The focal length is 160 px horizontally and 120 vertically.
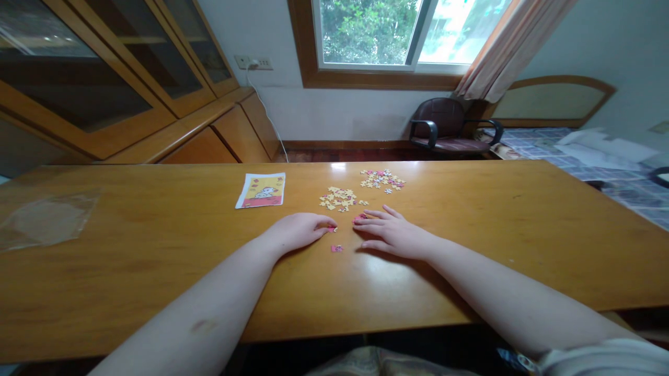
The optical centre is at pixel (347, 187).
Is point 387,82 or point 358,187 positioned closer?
point 358,187

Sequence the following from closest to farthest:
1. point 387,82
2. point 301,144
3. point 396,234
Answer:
point 396,234, point 387,82, point 301,144

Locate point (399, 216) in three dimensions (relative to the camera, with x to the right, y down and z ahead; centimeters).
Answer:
(10.6, 7.9, 33.6)

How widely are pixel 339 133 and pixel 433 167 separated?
149.9cm

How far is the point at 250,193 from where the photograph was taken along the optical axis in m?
0.43

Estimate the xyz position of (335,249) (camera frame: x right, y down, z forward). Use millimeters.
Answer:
(-23, 163, 322)

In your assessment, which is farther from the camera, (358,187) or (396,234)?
(358,187)

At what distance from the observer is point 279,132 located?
1645mm

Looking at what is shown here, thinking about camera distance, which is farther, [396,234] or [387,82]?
[387,82]

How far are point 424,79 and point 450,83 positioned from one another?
0.25 metres

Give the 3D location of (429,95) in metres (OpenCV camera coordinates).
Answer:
(0.729, -1.102, 1.460)

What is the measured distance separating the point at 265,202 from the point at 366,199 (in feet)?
0.84

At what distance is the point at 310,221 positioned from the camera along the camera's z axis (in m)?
0.30

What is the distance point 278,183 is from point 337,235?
0.847 ft

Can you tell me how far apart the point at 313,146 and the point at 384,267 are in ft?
5.84

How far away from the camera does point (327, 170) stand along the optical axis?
515 millimetres

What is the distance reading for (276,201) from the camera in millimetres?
412

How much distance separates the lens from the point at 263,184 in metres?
0.46

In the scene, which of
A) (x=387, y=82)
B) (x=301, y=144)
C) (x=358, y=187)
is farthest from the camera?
(x=301, y=144)

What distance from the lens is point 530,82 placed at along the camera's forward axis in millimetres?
1274

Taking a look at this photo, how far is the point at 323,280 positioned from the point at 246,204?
285mm

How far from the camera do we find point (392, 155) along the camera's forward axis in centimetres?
184.0

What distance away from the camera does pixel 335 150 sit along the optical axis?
1848mm
